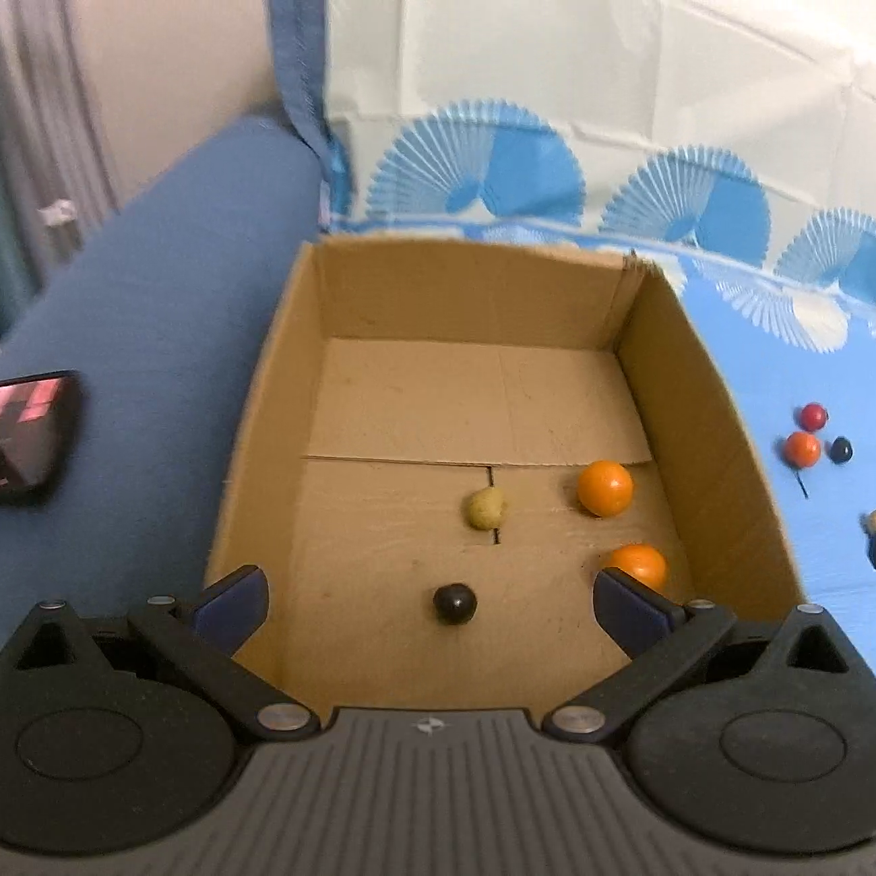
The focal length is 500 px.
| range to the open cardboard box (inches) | 10.3 |
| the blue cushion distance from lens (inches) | 10.8 |
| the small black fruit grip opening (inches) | 1.0 |
